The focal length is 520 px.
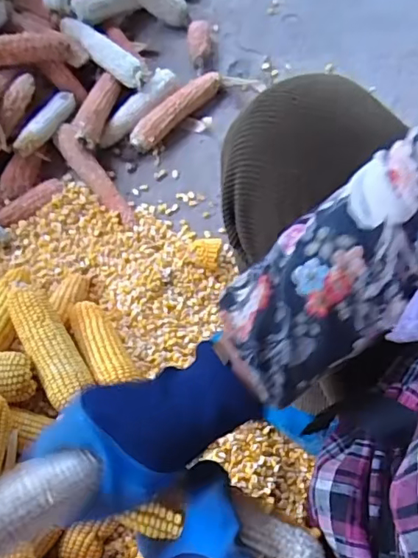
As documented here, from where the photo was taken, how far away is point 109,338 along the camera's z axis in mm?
693

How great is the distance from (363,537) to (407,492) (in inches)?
6.50

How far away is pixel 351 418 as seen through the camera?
377mm

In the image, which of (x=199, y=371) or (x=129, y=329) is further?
(x=129, y=329)

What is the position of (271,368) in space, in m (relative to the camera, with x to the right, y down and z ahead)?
(0.041, 0.060, 0.329)

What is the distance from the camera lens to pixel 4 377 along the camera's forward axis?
2.037 feet

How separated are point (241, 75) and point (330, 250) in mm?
827

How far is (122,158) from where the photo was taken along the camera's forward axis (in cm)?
99.2

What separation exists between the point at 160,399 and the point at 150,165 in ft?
2.31

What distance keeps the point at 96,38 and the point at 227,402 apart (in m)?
0.87

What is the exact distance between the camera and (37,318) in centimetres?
67.1

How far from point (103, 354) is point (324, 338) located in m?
0.40

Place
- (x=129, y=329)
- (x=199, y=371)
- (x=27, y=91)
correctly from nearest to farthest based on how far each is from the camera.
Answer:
(x=199, y=371) → (x=129, y=329) → (x=27, y=91)

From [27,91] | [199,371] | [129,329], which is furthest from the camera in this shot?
[27,91]

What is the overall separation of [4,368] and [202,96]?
63.5cm

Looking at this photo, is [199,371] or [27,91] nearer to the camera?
[199,371]

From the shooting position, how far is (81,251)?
2.868 feet

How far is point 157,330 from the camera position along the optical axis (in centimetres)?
77.3

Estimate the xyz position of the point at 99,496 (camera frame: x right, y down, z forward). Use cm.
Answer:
(-7.0, 13.8, 30.3)

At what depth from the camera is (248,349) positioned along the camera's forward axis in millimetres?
325

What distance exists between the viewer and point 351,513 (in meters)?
0.32

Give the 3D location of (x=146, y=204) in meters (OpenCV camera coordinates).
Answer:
(-0.106, -0.111, 0.949)
